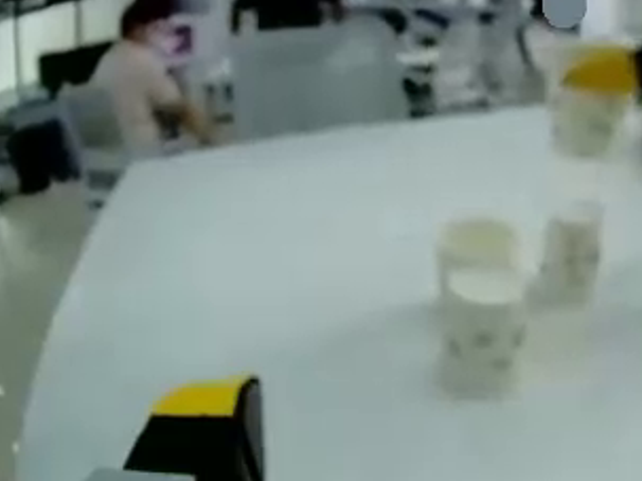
Find the depth of the white table at (272, 304). Tell me briefly.
=> Somewhere near 462mm.
Estimate the camera's range to pixel (541, 130). Tell me briefly.
=> About 955mm.
Next, the distance between pixel (376, 242) and the white table at (272, 304). Tell me briefly.
=> Roughly 163mm.
What is the true 3D distance from pixel (210, 7) to pixel (541, 130)? Tell me briefly.
=> It's about 2586mm.
depth check: pixel (210, 7) vs pixel (376, 242), which is farther
Tell me briefly.
=> It's pixel (210, 7).
Q: distance between pixel (117, 215) and pixel (412, 212)? Tell me briefly.
=> About 515mm.
Which would the camera see as farther away: pixel (276, 359) or pixel (287, 198)? Tell me briefly.
=> Farther: pixel (287, 198)
